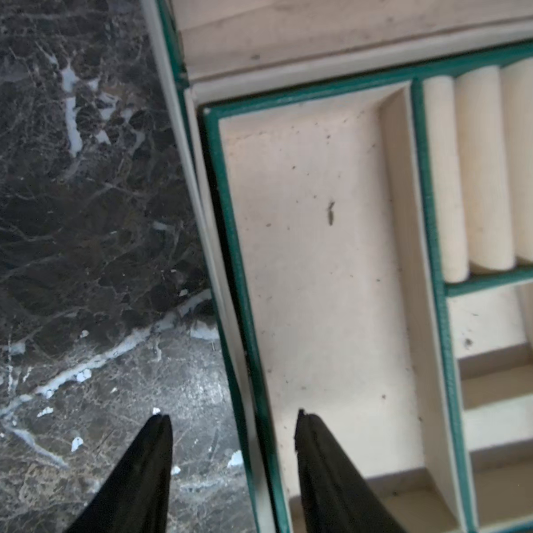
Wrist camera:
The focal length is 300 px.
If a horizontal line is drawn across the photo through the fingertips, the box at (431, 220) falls above it.
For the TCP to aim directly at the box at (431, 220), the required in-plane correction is 6.4cm right and 5.5cm up.
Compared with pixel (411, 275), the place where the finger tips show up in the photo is lower.
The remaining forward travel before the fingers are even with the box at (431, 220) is 2.9cm.
